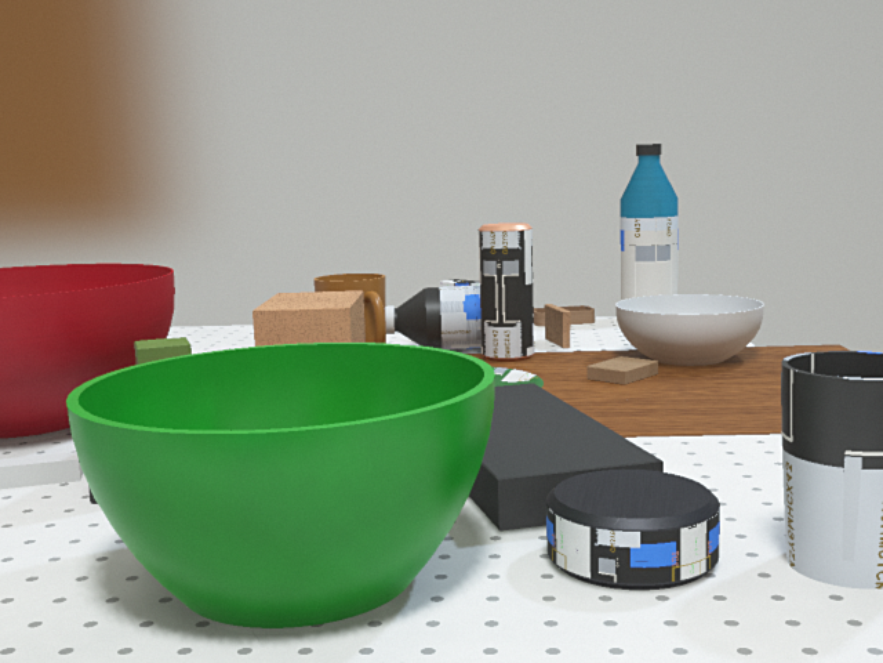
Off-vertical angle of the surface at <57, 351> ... 16°
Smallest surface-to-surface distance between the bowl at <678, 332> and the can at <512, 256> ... 8.1 centimeters
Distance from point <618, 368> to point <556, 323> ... 20.3 centimeters
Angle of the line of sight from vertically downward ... 81°
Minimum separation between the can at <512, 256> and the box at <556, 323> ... 5.1 centimeters
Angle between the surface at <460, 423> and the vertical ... 3°
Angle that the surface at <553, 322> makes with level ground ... 90°
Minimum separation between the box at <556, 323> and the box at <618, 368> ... 13.2 centimeters
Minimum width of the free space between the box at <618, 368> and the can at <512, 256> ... 10.0 centimeters
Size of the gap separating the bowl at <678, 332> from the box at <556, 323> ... 6.7 centimeters
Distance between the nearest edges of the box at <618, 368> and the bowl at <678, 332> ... 2.1 centimeters
